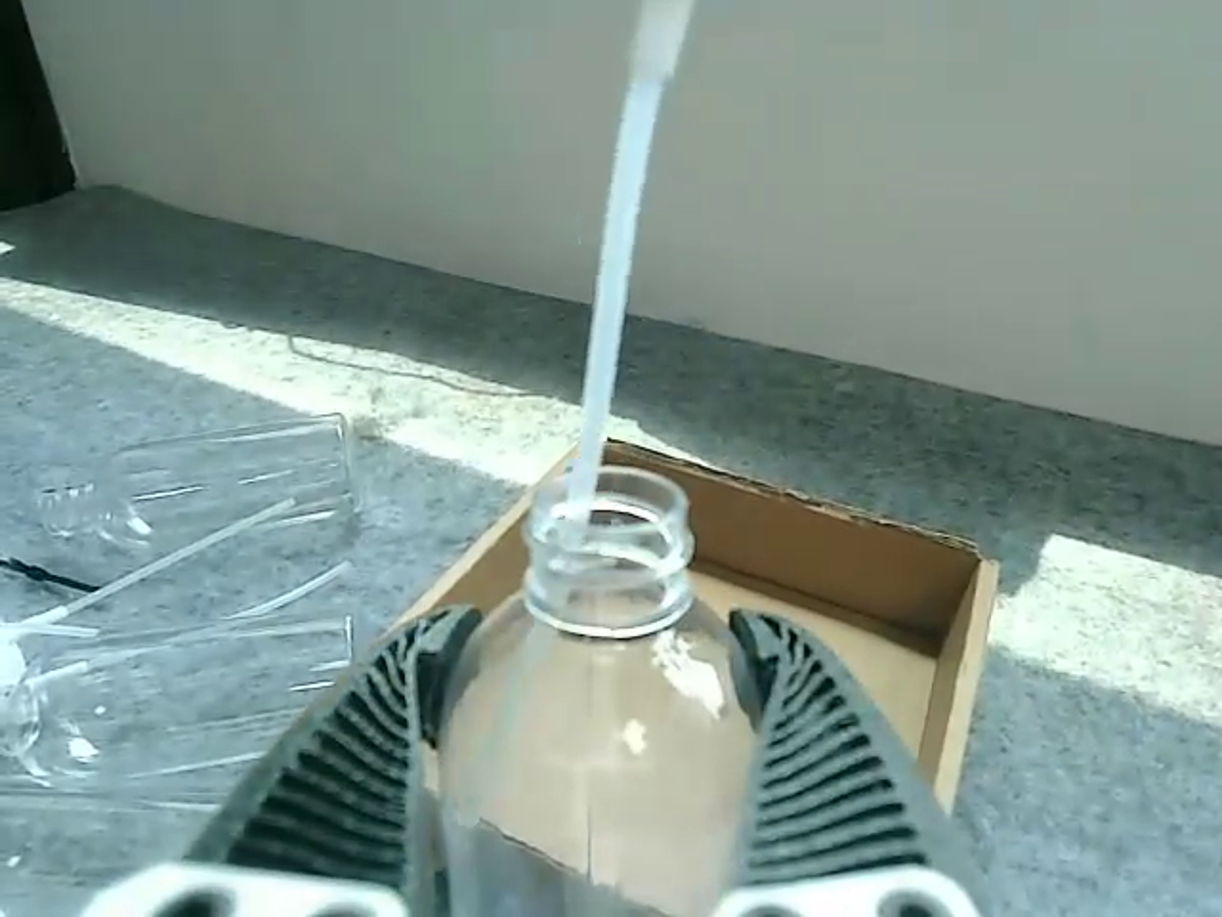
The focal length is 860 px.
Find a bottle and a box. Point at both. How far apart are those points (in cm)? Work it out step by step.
Bottle: at (596, 746), depth ~ 9.6 cm
Box: at (898, 597), depth ~ 30.1 cm
Difference in the image plane ~ 9.8 cm
Depth difference = 30.1 - 9.6 = 20.5 cm
Straight-line distance = sqrt(difference in the image plane**2 + depth difference**2) = sqrt(9.8**2 + 20.5**2) = 22.7 cm
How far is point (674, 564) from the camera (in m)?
0.100
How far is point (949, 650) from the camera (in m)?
0.274
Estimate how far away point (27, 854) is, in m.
0.230
